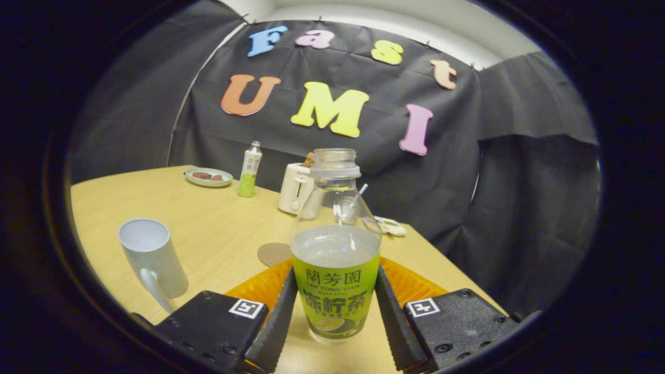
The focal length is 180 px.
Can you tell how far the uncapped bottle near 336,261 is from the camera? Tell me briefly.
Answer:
It's roughly 9.6 centimeters from the lens.
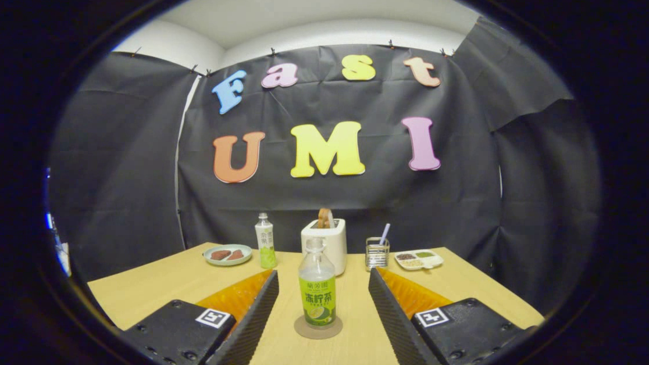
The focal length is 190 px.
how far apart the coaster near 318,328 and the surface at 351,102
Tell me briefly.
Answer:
Estimated: 100.0 centimeters.
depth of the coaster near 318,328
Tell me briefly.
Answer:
It's roughly 24.7 centimeters from the lens.
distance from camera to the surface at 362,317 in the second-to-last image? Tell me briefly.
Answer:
That's 11.3 centimeters.
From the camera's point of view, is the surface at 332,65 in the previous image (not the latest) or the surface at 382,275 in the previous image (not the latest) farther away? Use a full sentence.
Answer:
My answer is the surface at 332,65 in the previous image (not the latest).
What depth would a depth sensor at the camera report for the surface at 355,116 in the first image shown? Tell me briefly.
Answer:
81.7 centimeters from the camera.
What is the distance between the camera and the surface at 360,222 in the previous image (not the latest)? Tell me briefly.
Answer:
Its depth is about 10.9 centimeters.
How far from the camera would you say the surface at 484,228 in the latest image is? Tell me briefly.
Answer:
Maybe 61.7 centimeters.
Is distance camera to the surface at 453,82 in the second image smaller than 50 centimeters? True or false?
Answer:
false
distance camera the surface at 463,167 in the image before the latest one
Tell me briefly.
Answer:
Around 74.9 centimeters.
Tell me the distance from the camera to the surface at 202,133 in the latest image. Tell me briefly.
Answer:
Looks like 94.8 centimeters.
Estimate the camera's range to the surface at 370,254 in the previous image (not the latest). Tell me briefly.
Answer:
Looks like 10.2 centimeters.
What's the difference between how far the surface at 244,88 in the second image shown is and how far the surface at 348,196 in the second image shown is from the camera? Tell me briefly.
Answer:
It's 14.3 centimeters farther away.
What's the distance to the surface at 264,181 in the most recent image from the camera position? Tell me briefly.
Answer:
Maybe 87.2 centimeters.
